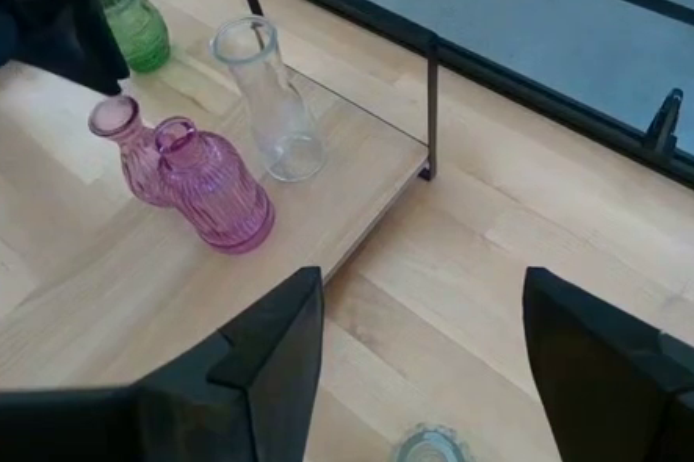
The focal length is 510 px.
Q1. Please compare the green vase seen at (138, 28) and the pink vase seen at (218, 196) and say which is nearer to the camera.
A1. The pink vase

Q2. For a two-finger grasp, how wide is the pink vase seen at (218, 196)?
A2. 5.7 cm

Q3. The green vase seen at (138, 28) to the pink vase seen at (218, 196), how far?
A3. 31.0 cm

